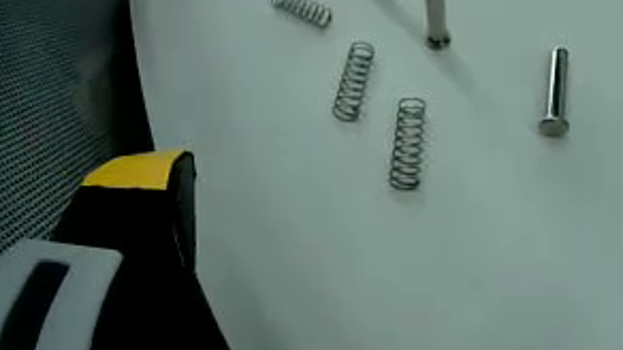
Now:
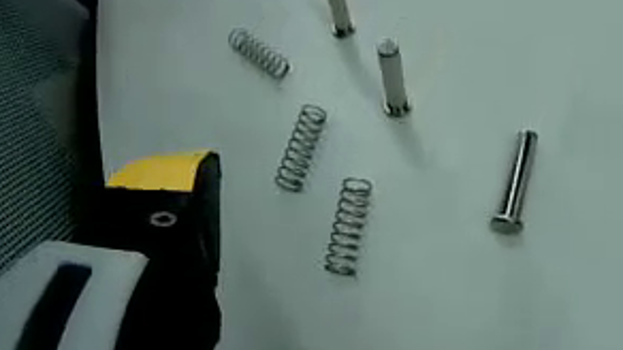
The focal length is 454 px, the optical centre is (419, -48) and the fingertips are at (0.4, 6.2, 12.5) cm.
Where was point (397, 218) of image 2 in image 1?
[449, 135]
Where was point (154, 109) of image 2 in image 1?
[198, 65]
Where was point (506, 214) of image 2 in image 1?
[552, 116]
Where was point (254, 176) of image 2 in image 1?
[310, 111]
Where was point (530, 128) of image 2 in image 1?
[560, 46]
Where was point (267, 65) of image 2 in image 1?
[311, 15]
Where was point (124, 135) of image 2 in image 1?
[166, 91]
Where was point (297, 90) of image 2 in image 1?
[341, 35]
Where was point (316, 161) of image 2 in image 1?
[368, 92]
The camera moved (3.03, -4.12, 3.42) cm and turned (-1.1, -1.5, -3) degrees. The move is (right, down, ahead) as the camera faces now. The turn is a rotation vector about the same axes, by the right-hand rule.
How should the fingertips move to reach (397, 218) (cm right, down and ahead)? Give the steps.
Same point in image 1: (449, 135)
Lens distortion: too large to triangulate
Depth ≈ 20.6 cm
Right of the camera ≈ -1.1 cm
Down from the camera ≈ 13.8 cm
Offset = (right, down, depth) - fingertips = (-1.1, 13.8, 20.6) - (0.4, 6.2, 12.5) = (-1.5, 7.6, 8.1) cm
Is that point where the fingertips would close? no
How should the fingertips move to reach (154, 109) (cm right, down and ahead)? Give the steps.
Same point in image 1: (198, 65)
Lens distortion: too large to triangulate
Depth ≈ 25.8 cm
Right of the camera ≈ -18.1 cm
Down from the camera ≈ 10.7 cm
Offset = (right, down, depth) - fingertips = (-18.1, 10.7, 25.8) - (0.4, 6.2, 12.5) = (-18.5, 4.5, 13.3) cm
Is that point where the fingertips would close? no
